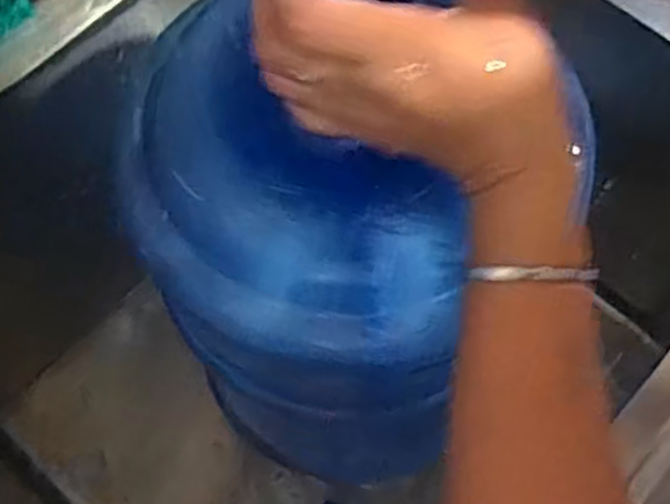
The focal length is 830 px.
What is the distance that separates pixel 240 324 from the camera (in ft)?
1.336

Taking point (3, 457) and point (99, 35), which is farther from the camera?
point (3, 457)

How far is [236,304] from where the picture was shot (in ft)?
1.319

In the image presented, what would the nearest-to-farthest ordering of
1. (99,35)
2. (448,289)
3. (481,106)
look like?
(481,106) → (448,289) → (99,35)

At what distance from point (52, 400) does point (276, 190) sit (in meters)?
0.542

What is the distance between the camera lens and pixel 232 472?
2.593 feet

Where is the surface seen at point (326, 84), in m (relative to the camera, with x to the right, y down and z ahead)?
(-0.003, -0.068, 0.338)

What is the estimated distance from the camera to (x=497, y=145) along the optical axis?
1.096ft

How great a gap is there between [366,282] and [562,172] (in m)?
0.109

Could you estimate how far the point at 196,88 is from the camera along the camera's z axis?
427mm

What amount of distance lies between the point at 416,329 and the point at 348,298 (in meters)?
0.036

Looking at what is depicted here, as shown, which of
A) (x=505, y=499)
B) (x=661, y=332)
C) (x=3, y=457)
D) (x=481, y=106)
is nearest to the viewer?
(x=505, y=499)

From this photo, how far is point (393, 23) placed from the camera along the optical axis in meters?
0.318

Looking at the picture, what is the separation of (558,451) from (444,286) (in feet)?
0.345

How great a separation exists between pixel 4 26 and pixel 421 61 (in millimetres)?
356

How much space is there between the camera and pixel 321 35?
1.047 ft

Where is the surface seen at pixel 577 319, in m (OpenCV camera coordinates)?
(0.098, 0.027, 0.333)

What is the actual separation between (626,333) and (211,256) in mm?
578

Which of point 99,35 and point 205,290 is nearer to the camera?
point 205,290

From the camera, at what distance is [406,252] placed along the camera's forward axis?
404 mm

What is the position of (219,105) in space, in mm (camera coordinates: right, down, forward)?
(-59, -76, 430)

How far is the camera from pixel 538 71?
1.085ft

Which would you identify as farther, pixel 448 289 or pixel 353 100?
pixel 448 289
